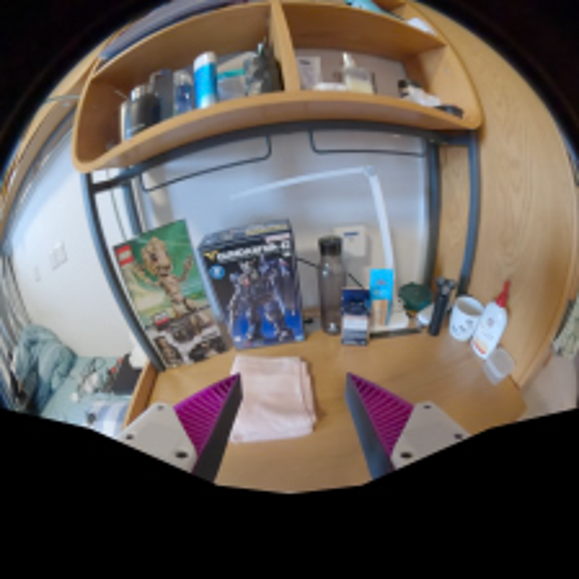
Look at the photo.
The point at (223,166) is at a depth of 41.8 centimetres.
The z-distance from the camera to the point at (244,285) is 48.6 centimetres.
The point at (195,401) lies at roughly 10.5 centimetres from the camera.
Between the point at (223,166) and the point at (244,285), the distance is 26.6 centimetres.
